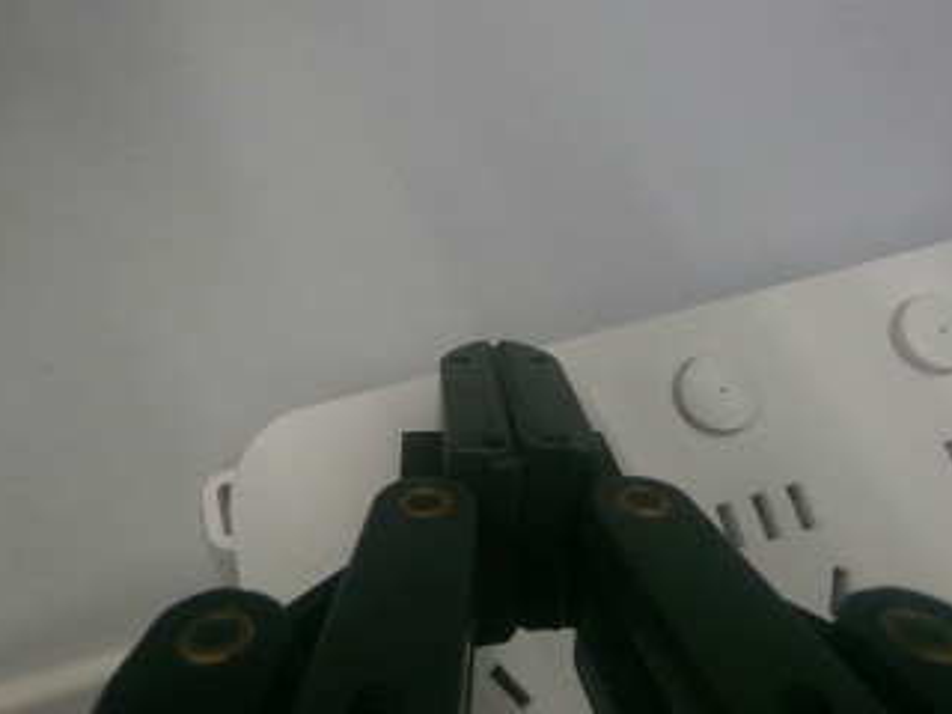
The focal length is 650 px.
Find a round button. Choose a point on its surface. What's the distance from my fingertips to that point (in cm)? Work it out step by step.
Where the fingertips would meet: pixel (472, 394), depth ≈ 11.2 cm
Round button: pixel (718, 394), depth ≈ 11.5 cm
Ahead = object depth − fingertip depth = 11.5 − 11.2 = 0.3 cm
Right of the fingertips ≈ 4.4 cm
Down from the fingertips ≈ 0.0 cm
Straight-line distance = √(ahead² + right² + down²) = √(0.3² + 4.4² + 0.0²) = 4.4 cm
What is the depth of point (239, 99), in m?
0.175
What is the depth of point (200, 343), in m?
0.155
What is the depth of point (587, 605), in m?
0.072
